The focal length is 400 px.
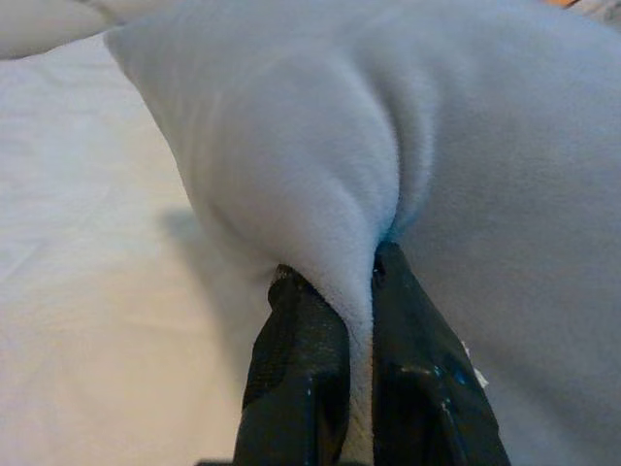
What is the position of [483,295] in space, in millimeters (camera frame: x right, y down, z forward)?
(40, 14, 93)

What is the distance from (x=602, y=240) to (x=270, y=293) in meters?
0.071

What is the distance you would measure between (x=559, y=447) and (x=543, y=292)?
30mm

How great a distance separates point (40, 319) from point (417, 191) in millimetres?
323

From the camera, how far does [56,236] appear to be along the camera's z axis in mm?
375

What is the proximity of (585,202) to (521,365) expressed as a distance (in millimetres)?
38

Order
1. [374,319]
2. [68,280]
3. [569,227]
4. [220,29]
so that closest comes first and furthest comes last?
[374,319], [569,227], [220,29], [68,280]

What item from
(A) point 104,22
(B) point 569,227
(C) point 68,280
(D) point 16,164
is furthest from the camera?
(A) point 104,22

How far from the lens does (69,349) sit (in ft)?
0.928

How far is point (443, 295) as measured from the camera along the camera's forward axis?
0.097m

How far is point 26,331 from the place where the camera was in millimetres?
296

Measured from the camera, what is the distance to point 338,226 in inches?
2.92

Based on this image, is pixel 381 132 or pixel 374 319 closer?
pixel 374 319

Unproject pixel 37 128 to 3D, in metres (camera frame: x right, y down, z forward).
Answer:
(-0.382, -0.146, 0.549)

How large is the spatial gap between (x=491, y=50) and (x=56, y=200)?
1.478 ft

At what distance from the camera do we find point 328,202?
0.077 metres

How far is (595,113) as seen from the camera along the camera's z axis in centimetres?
8.9

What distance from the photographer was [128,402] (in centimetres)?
25.3

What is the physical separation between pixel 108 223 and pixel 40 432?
0.196 meters

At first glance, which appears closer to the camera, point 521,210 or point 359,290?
point 359,290

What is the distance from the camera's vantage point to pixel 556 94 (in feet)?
0.301

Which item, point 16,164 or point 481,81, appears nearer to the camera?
point 481,81

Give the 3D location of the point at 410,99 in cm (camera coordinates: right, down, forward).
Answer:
(2.3, -3.2, 9.4)
